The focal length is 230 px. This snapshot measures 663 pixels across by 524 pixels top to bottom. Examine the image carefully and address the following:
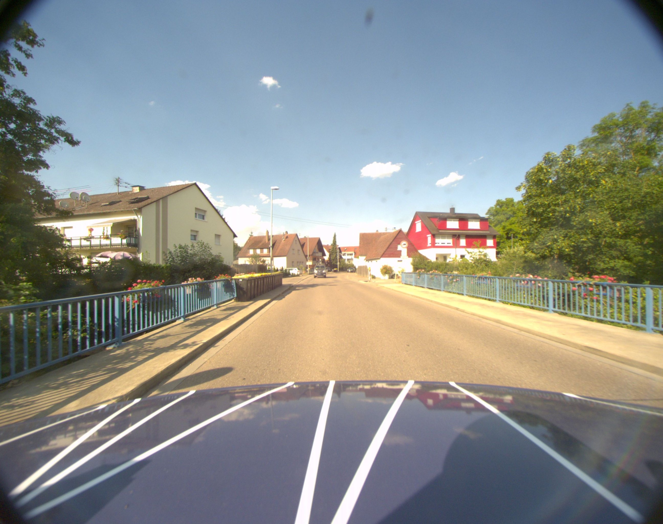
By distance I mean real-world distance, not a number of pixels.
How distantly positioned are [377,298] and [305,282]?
14.0 metres

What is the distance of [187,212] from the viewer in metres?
25.7

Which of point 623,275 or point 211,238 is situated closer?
point 623,275

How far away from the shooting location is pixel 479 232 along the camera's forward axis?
34931 mm

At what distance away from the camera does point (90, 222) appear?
22.5 meters

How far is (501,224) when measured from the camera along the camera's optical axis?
158ft

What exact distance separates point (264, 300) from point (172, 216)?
19.3 meters

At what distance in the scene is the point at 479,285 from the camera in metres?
9.95

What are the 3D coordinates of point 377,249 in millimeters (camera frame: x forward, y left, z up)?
(37324, -7176, 2381)

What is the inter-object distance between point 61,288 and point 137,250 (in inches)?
286

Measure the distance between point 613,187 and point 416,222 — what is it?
2630 cm

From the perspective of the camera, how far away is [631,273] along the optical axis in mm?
13031

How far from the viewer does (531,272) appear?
50.9 ft

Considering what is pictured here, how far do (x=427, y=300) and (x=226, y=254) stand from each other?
27.7m

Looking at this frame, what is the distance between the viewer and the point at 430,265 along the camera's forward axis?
57.9 ft

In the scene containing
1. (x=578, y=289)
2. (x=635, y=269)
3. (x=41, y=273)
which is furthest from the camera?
(x=635, y=269)

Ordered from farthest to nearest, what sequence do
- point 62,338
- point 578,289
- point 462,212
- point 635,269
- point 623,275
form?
point 462,212 > point 623,275 > point 635,269 > point 578,289 > point 62,338

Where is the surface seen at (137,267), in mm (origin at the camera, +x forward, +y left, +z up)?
(14181, 11870, -155)

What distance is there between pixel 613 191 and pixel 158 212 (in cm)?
3320

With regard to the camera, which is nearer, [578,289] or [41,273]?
[578,289]

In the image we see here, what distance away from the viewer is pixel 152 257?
21.7 m

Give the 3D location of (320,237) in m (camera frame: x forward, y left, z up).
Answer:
(74.27, 3.91, 8.65)

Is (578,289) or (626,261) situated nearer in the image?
(578,289)
